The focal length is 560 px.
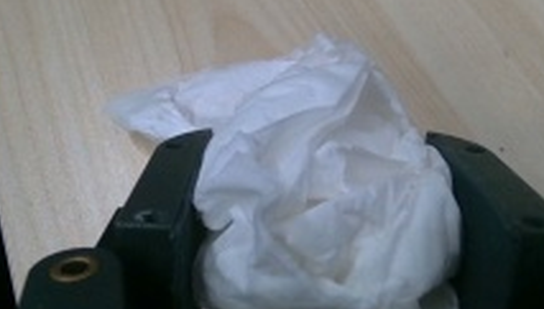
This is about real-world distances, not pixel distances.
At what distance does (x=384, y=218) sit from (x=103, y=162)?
7.7cm

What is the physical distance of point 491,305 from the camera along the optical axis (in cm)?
7.2

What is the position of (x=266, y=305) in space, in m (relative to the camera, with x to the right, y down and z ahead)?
(-0.001, 0.019, 0.072)

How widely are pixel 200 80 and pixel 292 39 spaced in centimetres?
3.7

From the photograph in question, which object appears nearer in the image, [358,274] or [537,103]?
[358,274]

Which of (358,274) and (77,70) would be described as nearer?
(358,274)

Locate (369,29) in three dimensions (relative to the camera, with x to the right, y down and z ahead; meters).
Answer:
(0.024, -0.031, 0.138)

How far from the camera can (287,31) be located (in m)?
0.140

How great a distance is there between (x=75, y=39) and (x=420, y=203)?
10.9 cm

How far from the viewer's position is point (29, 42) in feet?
0.491

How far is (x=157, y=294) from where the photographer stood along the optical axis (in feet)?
0.232

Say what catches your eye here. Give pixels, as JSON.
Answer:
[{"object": "crumpled white tissue", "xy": [323, 210]}]

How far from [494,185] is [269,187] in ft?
0.101

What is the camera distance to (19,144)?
0.136 meters

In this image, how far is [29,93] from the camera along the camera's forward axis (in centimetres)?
14.2

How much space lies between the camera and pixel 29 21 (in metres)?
0.153

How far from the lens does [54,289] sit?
63 mm
